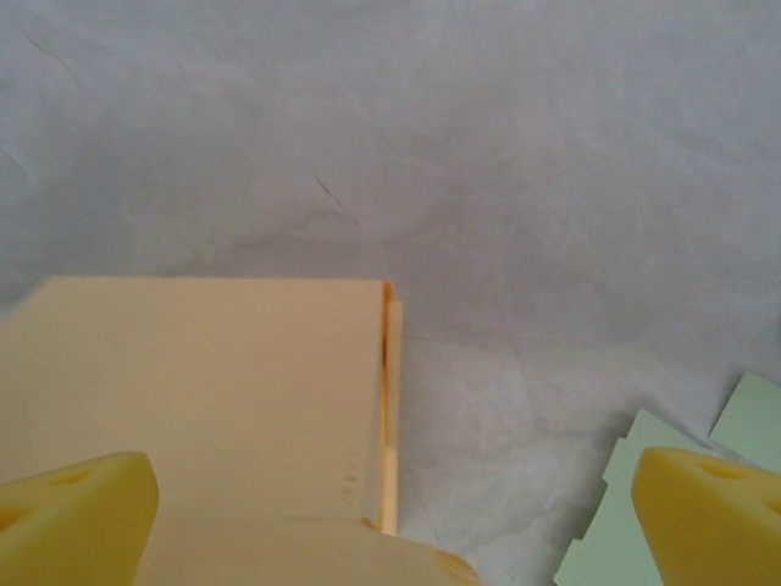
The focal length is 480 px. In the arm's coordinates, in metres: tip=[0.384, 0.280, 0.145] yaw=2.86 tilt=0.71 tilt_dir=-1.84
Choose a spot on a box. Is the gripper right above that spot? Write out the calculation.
Box: at (208, 391)
Going straight down, the gripper lands at: (395, 443)
Offset right in the image ≈ -0.059 m
Offset up in the image ≈ 0.020 m
Image right, in the arm's axes = (cos(yaw), sin(yaw)) = (cos(2.86), sin(2.86)) = (-0.961, 0.278)
Image up, in the arm's axes = (-sin(yaw), cos(yaw)) = (-0.278, -0.961)
Move = offset right × image right + offset up × image up = -0.059 × (-0.961, 0.278) + 0.020 × (-0.278, -0.961) = (0.051, -0.036) m
Goal = tip + move = (0.384, 0.280) + (0.051, -0.036) = (0.435, 0.244) m
Length of the move = √(0.051² + (-0.036)²) = 0.062 m
Lined up (within 0.02 m)? 0.062 ≥ 0.02, so no
